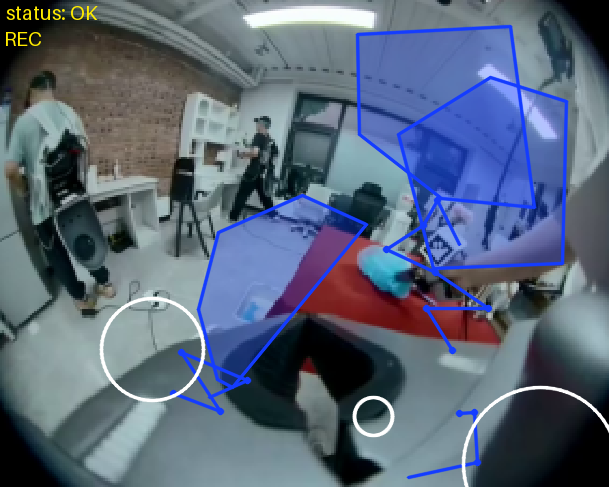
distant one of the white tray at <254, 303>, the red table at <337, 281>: white tray
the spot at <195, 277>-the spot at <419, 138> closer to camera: spot at <195, 277>
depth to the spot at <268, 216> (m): 2.84
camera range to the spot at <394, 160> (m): 2.47
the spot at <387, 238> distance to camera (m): 2.47
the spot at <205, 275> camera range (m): 1.28
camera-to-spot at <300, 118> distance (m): 2.54
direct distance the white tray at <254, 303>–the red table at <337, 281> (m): 0.94
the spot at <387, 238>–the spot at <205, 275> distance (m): 2.69
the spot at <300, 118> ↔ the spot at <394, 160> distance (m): 2.03
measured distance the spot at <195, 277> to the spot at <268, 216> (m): 1.85
